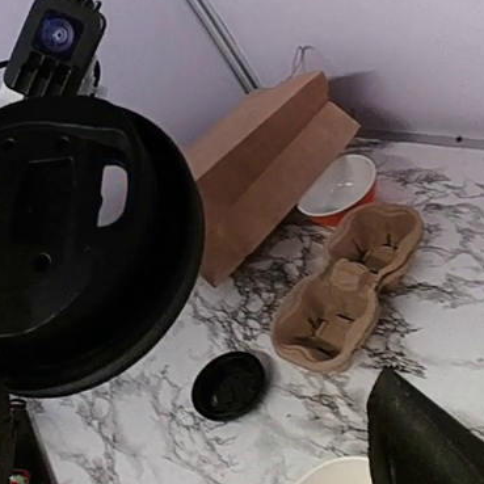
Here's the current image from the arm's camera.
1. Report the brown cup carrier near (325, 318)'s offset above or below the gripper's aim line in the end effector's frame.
You'd move 25.6 centimeters down.
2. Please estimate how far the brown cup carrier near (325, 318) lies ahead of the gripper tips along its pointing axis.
About 28.9 centimeters along the axis.
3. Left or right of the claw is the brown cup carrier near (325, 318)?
Going by the photo, right.
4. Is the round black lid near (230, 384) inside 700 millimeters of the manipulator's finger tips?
yes
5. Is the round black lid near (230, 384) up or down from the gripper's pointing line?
It's down in the gripper's frame.
